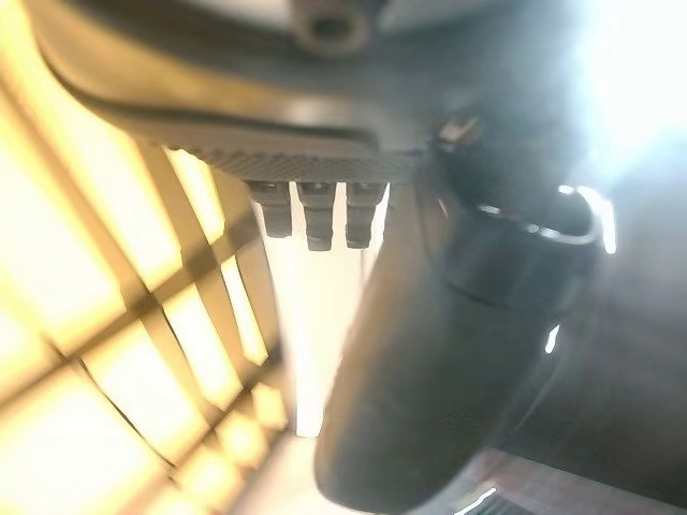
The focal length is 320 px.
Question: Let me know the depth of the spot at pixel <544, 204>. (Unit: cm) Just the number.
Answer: 6.0

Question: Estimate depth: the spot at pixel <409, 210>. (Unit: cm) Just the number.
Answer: 6.1

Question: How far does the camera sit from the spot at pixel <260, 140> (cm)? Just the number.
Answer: 7.0

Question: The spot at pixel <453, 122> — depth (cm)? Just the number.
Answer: 6.9

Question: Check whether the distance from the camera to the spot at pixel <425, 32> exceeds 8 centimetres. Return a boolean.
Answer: false

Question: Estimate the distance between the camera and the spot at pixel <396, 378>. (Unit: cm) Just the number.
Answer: 6.3

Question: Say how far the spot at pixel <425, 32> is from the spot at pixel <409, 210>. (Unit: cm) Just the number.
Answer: 3.0

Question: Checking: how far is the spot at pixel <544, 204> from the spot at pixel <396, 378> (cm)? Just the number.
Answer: 4.3

